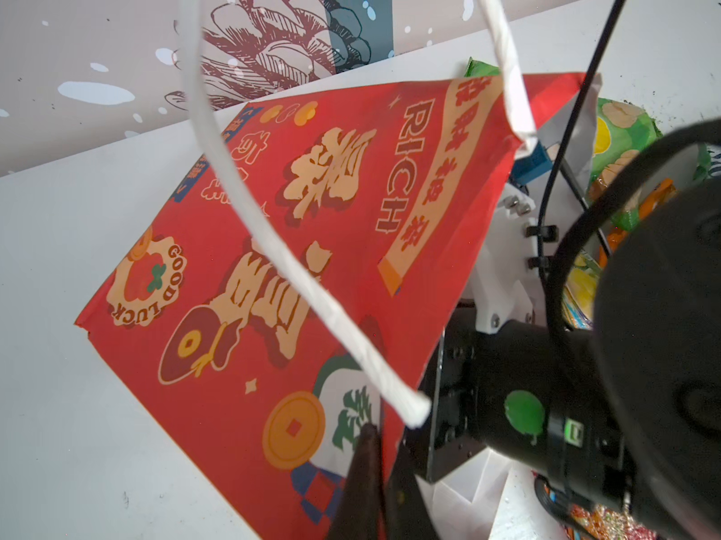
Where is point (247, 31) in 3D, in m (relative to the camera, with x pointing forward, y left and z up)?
(0.358, 0.131, 0.261)

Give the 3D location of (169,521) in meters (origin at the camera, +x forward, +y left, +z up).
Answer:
(0.269, 0.159, -0.197)

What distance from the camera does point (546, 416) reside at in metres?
0.113

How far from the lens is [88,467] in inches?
11.28

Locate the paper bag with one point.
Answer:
(275, 210)

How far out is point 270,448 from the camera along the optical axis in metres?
0.114

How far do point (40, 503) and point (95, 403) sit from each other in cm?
7.8

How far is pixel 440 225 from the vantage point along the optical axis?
0.088 meters

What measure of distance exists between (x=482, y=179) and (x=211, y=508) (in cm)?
32.5

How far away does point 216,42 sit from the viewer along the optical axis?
0.358 meters

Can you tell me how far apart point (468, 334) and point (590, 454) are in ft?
0.183

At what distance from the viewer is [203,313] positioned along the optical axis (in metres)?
0.166

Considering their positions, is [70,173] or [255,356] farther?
[70,173]

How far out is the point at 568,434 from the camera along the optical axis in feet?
0.350

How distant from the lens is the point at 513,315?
15.0 centimetres

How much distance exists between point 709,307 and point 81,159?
547 millimetres

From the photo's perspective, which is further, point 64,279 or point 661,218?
point 64,279

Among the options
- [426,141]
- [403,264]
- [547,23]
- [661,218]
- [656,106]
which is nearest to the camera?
[661,218]
